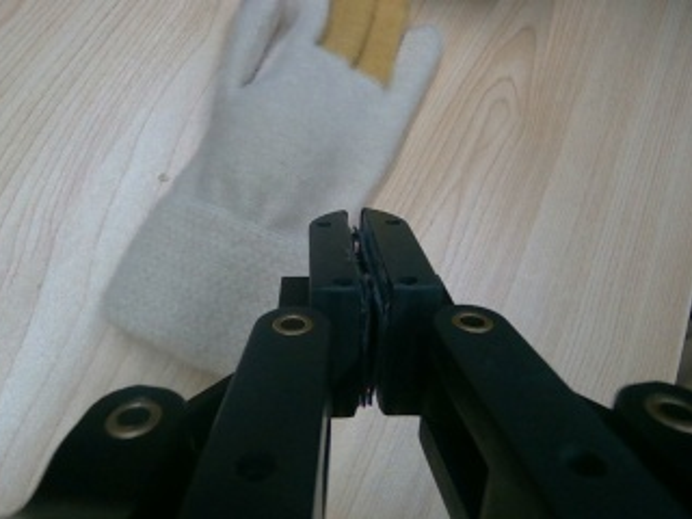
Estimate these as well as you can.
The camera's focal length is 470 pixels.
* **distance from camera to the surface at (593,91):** 25 centimetres
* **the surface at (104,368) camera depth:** 17 centimetres
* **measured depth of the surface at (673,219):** 23 centimetres
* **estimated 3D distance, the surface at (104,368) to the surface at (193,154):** 9 centimetres
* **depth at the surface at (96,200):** 18 centimetres
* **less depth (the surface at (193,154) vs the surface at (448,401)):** The surface at (448,401)
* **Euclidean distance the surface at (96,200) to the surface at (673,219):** 26 centimetres
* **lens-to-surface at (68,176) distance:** 18 centimetres
